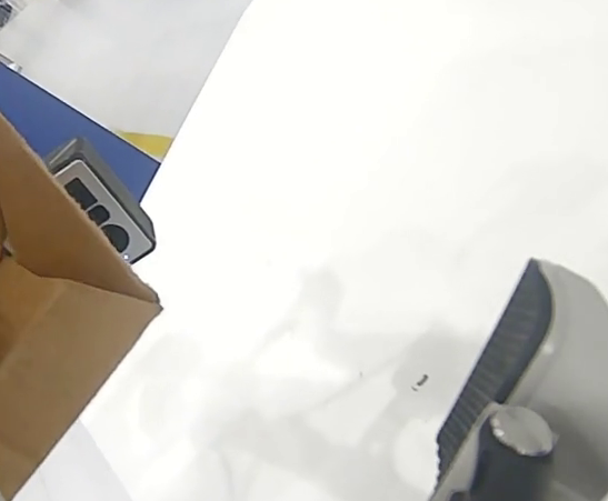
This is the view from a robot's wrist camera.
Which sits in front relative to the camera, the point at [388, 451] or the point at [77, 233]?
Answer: The point at [77, 233].
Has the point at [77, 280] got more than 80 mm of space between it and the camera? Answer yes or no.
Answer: Yes.
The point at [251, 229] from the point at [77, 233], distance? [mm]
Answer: Approx. 364 mm.
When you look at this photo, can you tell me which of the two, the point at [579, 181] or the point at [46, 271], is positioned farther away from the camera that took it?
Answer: The point at [579, 181].
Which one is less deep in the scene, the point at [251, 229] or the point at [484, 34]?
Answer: The point at [484, 34].
